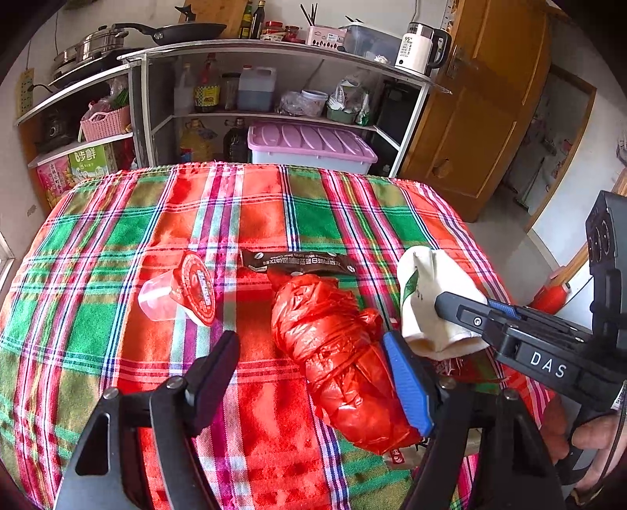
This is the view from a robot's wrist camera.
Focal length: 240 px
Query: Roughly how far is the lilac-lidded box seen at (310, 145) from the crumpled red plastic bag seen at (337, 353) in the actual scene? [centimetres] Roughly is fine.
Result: 92
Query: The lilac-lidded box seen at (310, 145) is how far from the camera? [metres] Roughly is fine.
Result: 0.86
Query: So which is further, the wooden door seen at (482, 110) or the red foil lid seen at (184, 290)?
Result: wooden door
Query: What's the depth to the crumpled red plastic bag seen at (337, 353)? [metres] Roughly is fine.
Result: 0.10
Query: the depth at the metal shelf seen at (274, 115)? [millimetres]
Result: 890
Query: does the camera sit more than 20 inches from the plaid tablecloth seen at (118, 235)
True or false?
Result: false
